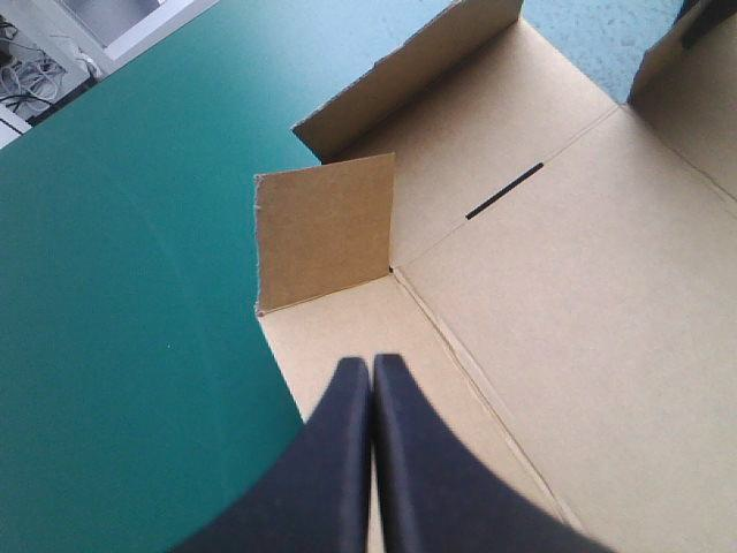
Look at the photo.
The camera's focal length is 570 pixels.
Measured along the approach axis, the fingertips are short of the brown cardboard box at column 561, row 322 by 0.193 meters.
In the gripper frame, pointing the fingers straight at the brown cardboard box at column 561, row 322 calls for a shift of 0.115 meters right and 0.086 meters down.
